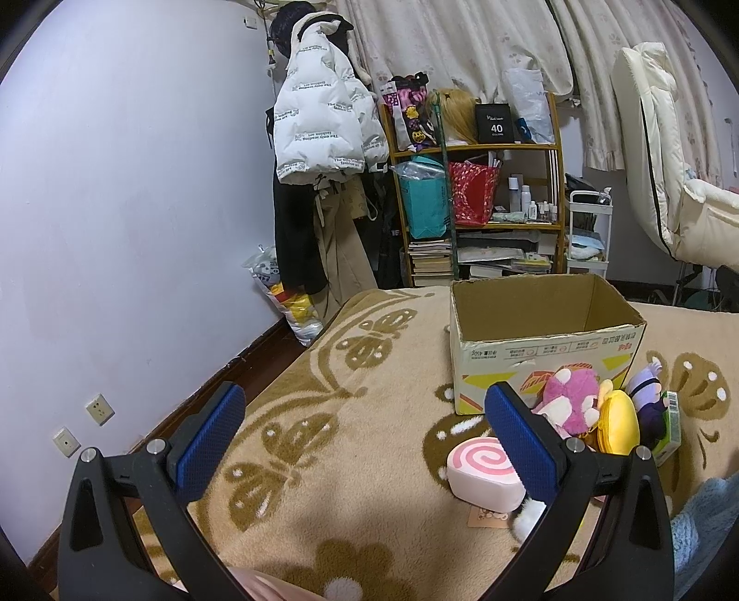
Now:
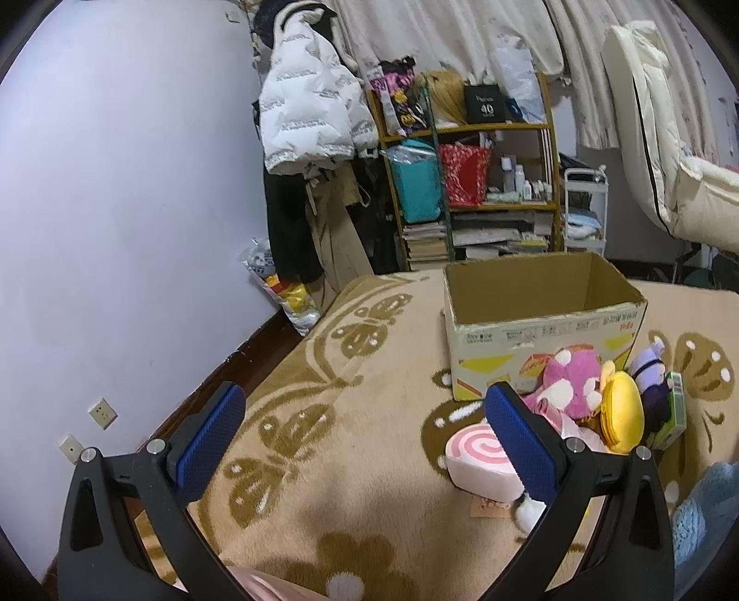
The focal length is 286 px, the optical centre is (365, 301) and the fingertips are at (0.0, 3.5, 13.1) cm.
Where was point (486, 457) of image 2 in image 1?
[486, 469]
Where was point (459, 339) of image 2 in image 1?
[464, 355]
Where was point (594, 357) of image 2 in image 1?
[592, 376]
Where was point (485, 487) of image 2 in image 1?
[483, 498]
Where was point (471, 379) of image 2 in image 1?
[473, 394]
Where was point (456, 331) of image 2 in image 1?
[462, 347]
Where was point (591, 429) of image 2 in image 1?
[588, 444]
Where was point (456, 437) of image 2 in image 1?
[457, 449]
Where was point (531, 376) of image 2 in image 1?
[531, 393]
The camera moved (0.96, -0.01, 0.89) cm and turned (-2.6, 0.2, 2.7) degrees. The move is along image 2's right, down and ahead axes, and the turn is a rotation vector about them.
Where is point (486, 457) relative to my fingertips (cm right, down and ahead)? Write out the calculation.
Match in image 1: (486, 469)
Lens distortion: too large to triangulate
Depth ≈ 19.6 cm
Right of the camera ≈ 10.0 cm
Down from the camera ≈ 12.9 cm
Offset = (right, down, depth) − fingertips = (10.0, 12.9, 19.6) − (0.0, 3.5, 13.1) = (10.0, 9.4, 6.5) cm
If I closed now, would that point be between the fingertips? no
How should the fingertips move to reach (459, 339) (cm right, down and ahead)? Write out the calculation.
Match in image 1: (464, 355)
Lens distortion: small
Corrected for the turn = (464, 355) rotated by (2.6, -0.2, -2.7) degrees = (464, 337)
Disparity in x = 464 − 459 = 5 px, too small to triangulate
Depth ≈ 25.9 cm
Right of the camera ≈ 8.9 cm
Down from the camera ≈ 3.5 cm
Offset = (right, down, depth) − fingertips = (8.9, 3.5, 25.9) − (0.0, 3.5, 13.1) = (8.9, 0.0, 12.8) cm
If I closed now, would that point be between the fingertips? no
